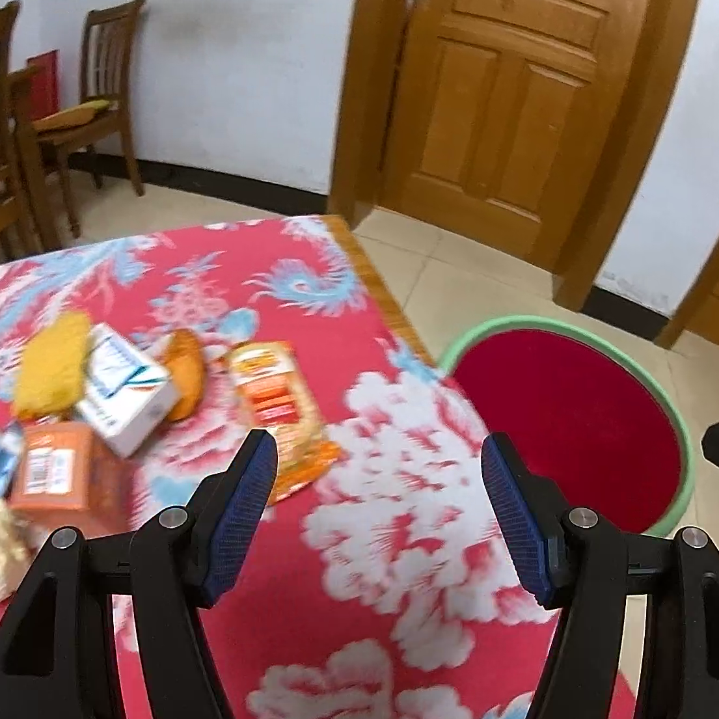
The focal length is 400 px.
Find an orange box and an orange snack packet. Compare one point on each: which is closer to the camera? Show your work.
Orange box: pixel (56, 466), depth ≈ 12.8 cm
Orange snack packet: pixel (278, 401), depth ≈ 21.4 cm
Comparison: 12.8 < 21.4
Answer: orange box
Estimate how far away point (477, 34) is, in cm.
107.3
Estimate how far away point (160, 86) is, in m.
1.257
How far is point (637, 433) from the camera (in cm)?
33.7
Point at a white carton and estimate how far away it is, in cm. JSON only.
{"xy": [125, 389], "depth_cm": 18.2}
